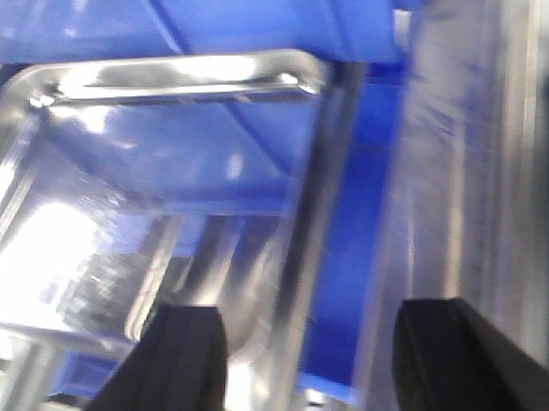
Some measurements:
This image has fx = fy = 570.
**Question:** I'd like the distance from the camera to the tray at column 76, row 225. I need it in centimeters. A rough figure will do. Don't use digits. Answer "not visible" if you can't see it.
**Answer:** thirty-seven centimetres

